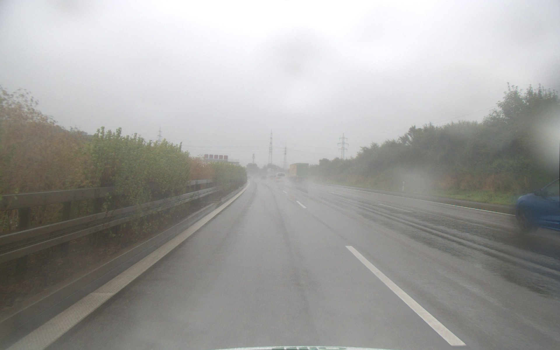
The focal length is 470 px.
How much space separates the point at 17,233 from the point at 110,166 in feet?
11.3

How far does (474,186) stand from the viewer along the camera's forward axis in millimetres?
39069

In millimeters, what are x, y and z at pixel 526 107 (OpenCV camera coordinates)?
(18509, -4734, 36049)

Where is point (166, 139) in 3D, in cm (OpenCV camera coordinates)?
(-392, -103, 1560)

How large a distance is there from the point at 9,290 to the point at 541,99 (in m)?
38.5

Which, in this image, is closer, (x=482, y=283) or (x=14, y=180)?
(x=14, y=180)

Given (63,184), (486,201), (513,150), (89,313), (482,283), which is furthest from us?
(513,150)

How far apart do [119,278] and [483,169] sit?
130ft

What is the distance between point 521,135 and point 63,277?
38.4m

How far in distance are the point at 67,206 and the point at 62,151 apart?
1.74m

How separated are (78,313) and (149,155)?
6.95 meters

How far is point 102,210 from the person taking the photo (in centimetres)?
949

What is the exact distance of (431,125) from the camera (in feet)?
190

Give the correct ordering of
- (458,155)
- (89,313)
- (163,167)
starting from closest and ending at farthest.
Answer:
(89,313) → (163,167) → (458,155)

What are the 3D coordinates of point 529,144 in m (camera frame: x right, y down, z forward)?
(18.56, -2.02, 35.62)

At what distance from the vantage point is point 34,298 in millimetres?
5180

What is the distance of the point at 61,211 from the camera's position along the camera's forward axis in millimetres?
8122

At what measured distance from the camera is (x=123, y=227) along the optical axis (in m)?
9.70

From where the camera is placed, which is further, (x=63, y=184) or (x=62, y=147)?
(x=62, y=147)

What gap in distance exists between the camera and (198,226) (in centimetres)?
1384

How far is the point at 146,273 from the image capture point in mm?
7208

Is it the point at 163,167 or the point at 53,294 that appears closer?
the point at 53,294

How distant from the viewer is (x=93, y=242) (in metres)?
8.97
